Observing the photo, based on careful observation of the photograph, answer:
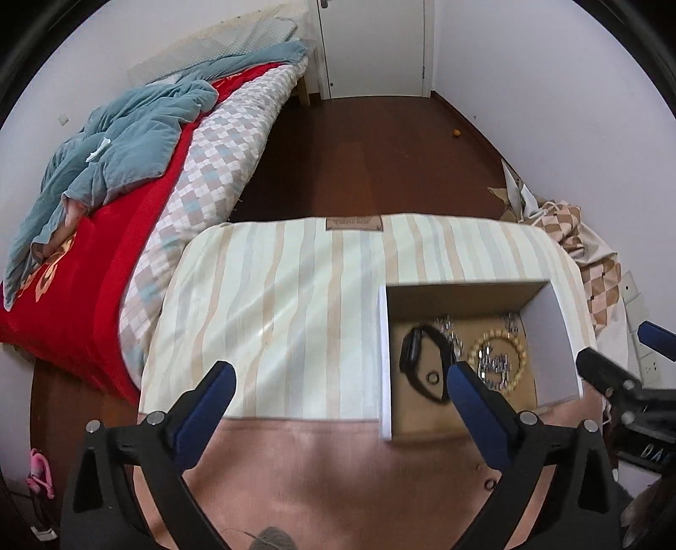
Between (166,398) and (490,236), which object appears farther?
(490,236)

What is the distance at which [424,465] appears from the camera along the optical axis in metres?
0.185

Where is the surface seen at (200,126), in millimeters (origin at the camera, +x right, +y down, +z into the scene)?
(-381, -436, 531)

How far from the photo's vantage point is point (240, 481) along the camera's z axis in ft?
0.598

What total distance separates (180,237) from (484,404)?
0.421 metres

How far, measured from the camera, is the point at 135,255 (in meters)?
0.292

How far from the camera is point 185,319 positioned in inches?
10.84

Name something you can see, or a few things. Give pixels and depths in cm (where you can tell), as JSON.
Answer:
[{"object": "black watch", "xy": [423, 359]}, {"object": "striped cloth", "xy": [274, 304], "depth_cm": 27.7}]

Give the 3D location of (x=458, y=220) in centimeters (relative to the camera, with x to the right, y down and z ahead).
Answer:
(16.4, -9.2, 32.4)

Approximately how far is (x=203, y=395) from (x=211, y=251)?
0.957 feet

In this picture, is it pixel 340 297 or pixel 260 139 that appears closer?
pixel 340 297

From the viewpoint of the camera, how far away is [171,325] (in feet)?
0.893

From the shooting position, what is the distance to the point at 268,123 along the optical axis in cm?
63.8

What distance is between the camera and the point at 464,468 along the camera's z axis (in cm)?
17.7

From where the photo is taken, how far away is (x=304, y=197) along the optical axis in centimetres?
105.1

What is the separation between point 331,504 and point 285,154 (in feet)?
4.773

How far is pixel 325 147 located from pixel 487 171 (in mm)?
878

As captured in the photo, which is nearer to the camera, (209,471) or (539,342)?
(209,471)
